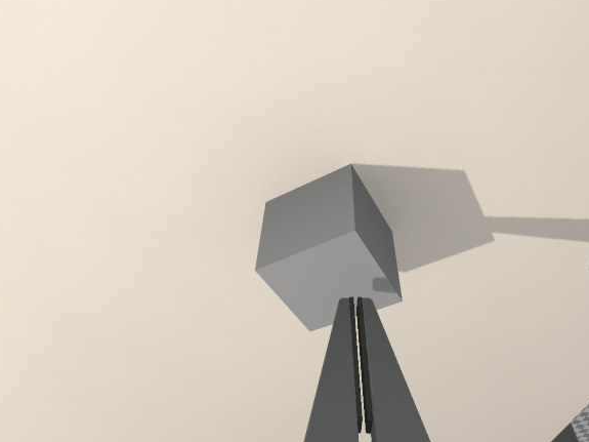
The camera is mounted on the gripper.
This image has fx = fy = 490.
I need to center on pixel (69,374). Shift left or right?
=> left
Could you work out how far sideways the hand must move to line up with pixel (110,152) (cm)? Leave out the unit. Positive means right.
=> -7.3
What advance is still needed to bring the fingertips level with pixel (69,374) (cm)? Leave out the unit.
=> 4.4
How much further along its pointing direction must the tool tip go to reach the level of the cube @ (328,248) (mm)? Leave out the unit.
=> 8
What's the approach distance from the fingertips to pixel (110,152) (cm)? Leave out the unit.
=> 3.9
